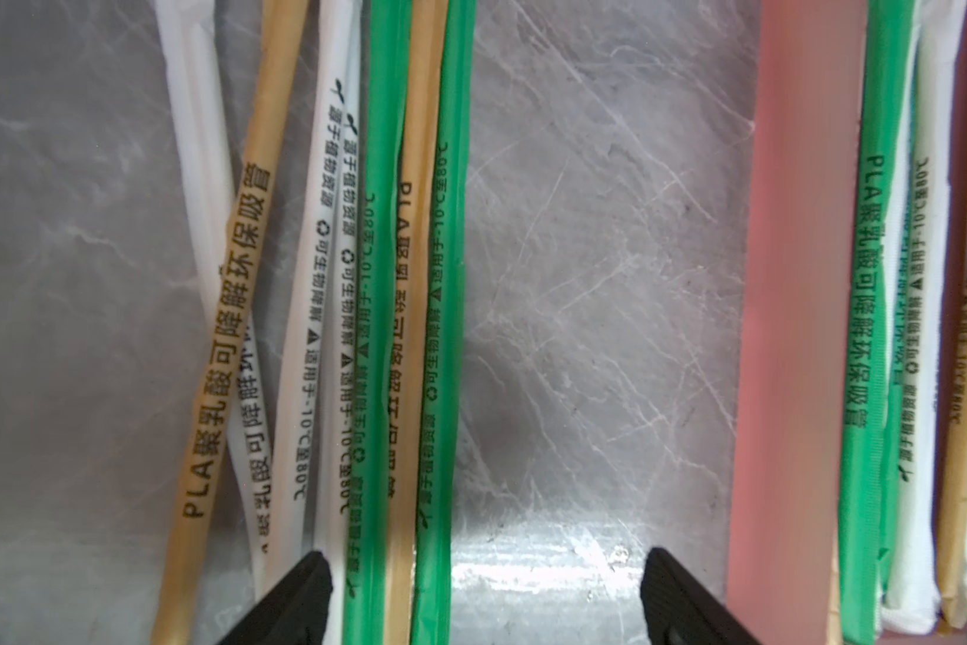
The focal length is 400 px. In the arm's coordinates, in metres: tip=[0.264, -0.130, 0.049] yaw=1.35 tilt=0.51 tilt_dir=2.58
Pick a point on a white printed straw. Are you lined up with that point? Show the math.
White printed straw: pixel (315, 246)
Going straight down, the gripper lands at: (472, 511)
Error right in the picture ~ -0.046 m
Error up in the picture ~ 0.078 m
Picture right, in the arm's axes = (cos(yaw), sin(yaw)) = (cos(1.35), sin(1.35)) = (0.219, 0.976)
Picture up, in the arm's axes = (-sin(yaw), cos(yaw)) = (-0.976, 0.219)
Move = error right * picture right + error up * picture up = -0.046 * (0.219, 0.976) + 0.078 * (-0.976, 0.219) = (-0.086, -0.028) m
New position = tip + move = (0.264, -0.130) + (-0.086, -0.028) = (0.178, -0.158) m
Length of the move = sqrt((-0.086)**2 + (-0.028)**2) = 0.090 m
Lined up (within 0.02 m)? 0.090 >= 0.02, so no
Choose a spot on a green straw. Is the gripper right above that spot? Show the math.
Green straw: pixel (389, 23)
Going straight down, the gripper lands at: (472, 511)
Error right in the picture ~ -0.026 m
Error up in the picture ~ 0.144 m
Picture right, in the arm's axes = (cos(yaw), sin(yaw)) = (cos(1.35), sin(1.35)) = (0.219, 0.976)
Picture up, in the arm's axes = (-sin(yaw), cos(yaw)) = (-0.976, 0.219)
Move = error right * picture right + error up * picture up = -0.026 * (0.219, 0.976) + 0.144 * (-0.976, 0.219) = (-0.146, 0.006) m
New position = tip + move = (0.264, -0.130) + (-0.146, 0.006) = (0.118, -0.124) m
Length of the move = sqrt((-0.146)**2 + 0.006**2) = 0.146 m
Lined up (within 0.02 m)? 0.146 >= 0.02, so no
